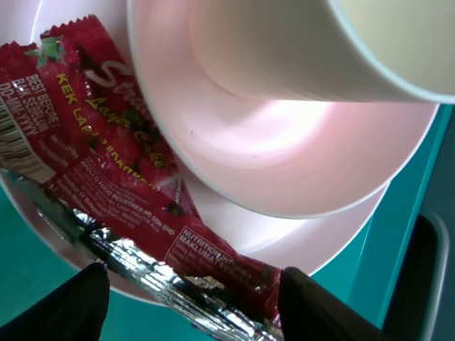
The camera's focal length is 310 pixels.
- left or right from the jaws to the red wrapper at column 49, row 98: left
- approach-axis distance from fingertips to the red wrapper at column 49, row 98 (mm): 33
